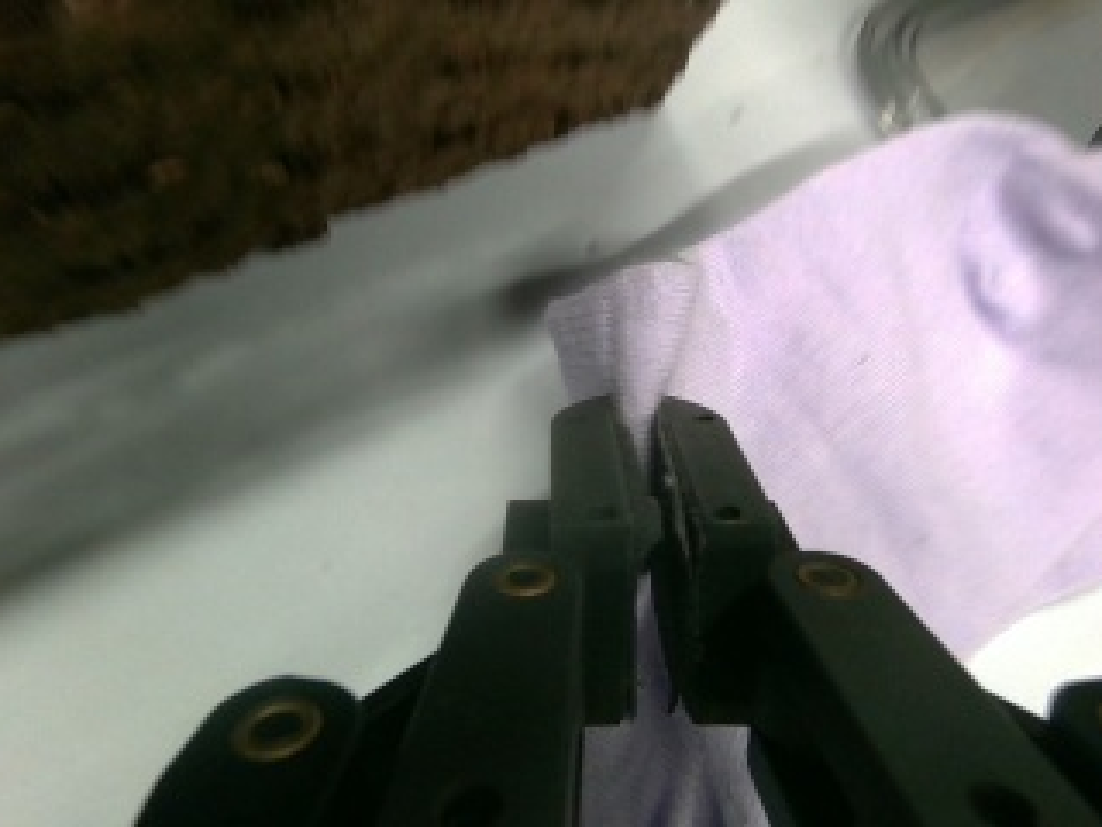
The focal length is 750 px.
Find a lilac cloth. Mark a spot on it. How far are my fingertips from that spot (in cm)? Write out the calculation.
Where the fingertips would meet: at (631, 456), depth ≈ 11.2 cm
Lilac cloth: at (993, 373), depth ≈ 13.8 cm
Ahead = object depth - fingertip depth = 13.8 - 11.2 = 2.6 cm
Right of the fingertips ≈ 7.0 cm
Down from the fingertips ≈ -1.4 cm
Straight-line distance = √(ahead² + right² + down²) = √(2.6² + 7.0² + (-1.4)²) = 7.6 cm
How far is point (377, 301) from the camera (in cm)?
12.2
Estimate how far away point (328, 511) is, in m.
0.11
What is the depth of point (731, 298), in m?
0.12
